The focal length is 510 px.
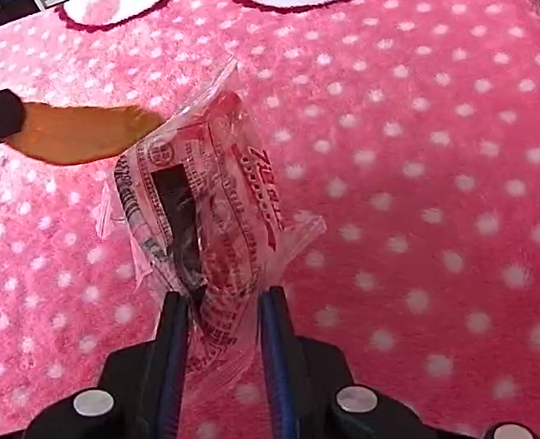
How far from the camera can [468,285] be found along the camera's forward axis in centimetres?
14.3

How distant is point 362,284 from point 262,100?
0.337 ft

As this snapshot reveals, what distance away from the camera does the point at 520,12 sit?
0.199m

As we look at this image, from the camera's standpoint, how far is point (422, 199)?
167 mm

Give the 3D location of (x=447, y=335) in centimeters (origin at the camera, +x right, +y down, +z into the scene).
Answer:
(5.0, 3.3, 13.7)

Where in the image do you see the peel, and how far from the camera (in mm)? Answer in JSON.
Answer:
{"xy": [85, 136], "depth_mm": 192}

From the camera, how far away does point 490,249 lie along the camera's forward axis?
0.147 meters

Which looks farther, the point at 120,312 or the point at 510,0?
the point at 510,0

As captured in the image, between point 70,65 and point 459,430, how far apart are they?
0.930 feet

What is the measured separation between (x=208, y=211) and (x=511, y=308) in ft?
0.294

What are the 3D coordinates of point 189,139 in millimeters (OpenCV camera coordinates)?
(-22, -22, 140)

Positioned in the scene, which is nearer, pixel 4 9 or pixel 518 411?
pixel 518 411

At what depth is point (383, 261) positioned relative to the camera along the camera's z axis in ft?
0.519

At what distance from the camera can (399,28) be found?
225mm

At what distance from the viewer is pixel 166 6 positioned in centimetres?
29.3

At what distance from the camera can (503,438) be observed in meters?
0.072

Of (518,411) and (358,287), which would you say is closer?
(518,411)

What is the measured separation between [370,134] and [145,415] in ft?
0.467
